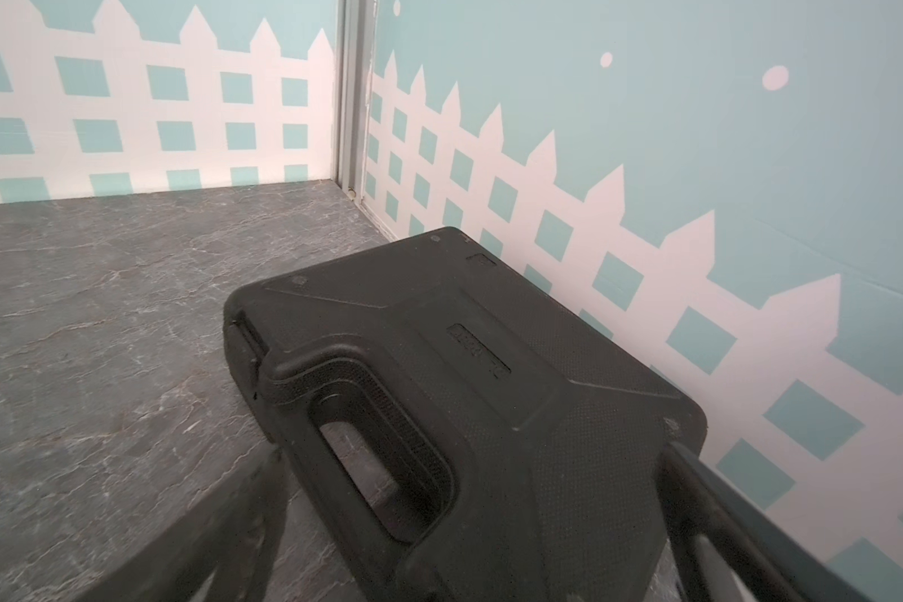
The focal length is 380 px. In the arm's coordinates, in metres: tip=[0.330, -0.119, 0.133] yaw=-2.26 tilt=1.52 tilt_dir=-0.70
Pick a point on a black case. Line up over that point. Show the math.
Black case: pixel (468, 376)
Where the gripper would land: (438, 591)
Offset right in the image: about 0.008 m
Offset up in the image: about 0.086 m
Image right, in the arm's axes = (cos(yaw), sin(yaw)) = (cos(-2.26), sin(-2.26)) = (-0.636, -0.772)
Image up, in the arm's axes = (-sin(yaw), cos(yaw)) = (0.772, -0.636)
Move = offset right * image right + offset up * image up = 0.008 * (-0.636, -0.772) + 0.086 * (0.772, -0.636) = (0.061, -0.061) m
Goal = tip + move = (0.330, -0.119) + (0.061, -0.061) = (0.391, -0.180) m
Distance to move = sqrt(0.061^2 + (-0.061)^2) = 0.086 m
Lined up to begin with (within 0.02 m)? 0.086 >= 0.02, so no
